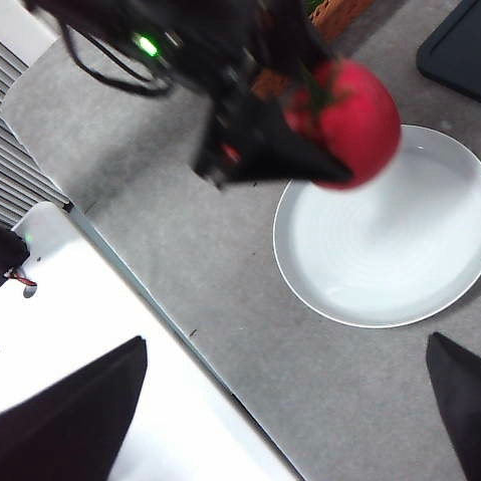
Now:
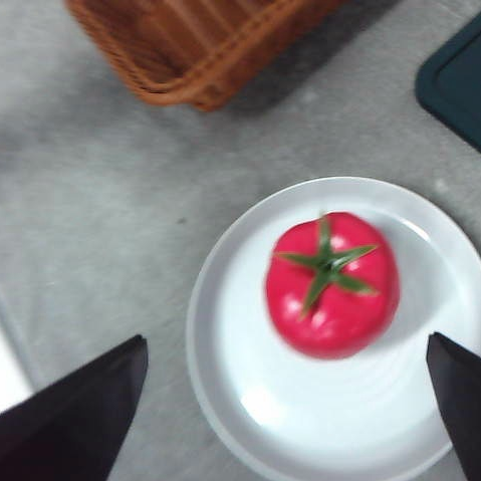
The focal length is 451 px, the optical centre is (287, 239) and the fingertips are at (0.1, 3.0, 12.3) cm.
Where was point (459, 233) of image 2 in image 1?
[462, 147]
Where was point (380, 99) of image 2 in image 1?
[391, 76]
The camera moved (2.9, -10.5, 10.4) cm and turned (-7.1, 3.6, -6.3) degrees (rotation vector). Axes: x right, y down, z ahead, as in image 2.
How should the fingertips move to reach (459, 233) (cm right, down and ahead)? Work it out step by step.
Match in image 1: (462, 147)
Lens distortion: small
Corrected for the turn = (462, 147) rotated by (7.1, -3.6, 6.3) degrees = (447, 109)
Disparity in y = 109 - 233 = -124 px
Pixels from centre = 109 - 239 = -130 px
Depth = (focal length * move down - pixels from centre * move ahead) / disparity = (451 * (-10.5) - (-130) * 10.4) / (-124) = (-4735.5 - (-1352)) / (-124) = -3383.5 / (-124) = 27.3 cm
Right of the camera = (x - centre x) * depth / focal length = (459 - 287) * 27.3 / 451 = 10.4 cm
Down from the camera = (y - centre y) * depth / focal length = (233 - 239) * 27.3 / 451 = -0.4 cm
From the fingertips = (right, down, depth) - fingertips = (10.4, -0.4, 27.3) - (0.1, 3.0, 12.3) = (10.3, -3.4, 15.0) cm
Would closing now pinch that exact spot? no
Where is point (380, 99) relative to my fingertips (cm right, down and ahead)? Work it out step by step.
Match in image 1: (391, 76)
Lens distortion: small
Corrected for the turn = (391, 76) rotated by (7.1, -3.6, 6.3) degrees = (387, 24)
Disparity in y = 24 - 99 = -75 px
Pixels from centre = 24 - 239 = -215 px
Depth = (focal length * move down - pixels from centre * move ahead) / disparity = (451 * (-10.5) - (-215) * 10.4) / (-75) = (-4735.5 - (-2236)) / (-75) = -2499.5 / (-75) = 33.3 cm
Right of the camera = (x - centre x) * depth / focal length = (380 - 287) * 33.3 / 451 = 6.9 cm
Down from the camera = (y - centre y) * depth / focal length = (99 - 239) * 33.3 / 451 = -10.3 cm
From the fingertips = (right, down, depth) - fingertips = (6.9, -10.3, 33.3) - (0.1, 3.0, 12.3) = (6.8, -13.3, 21.0) cm
Would closing now pinch that exact spot? no
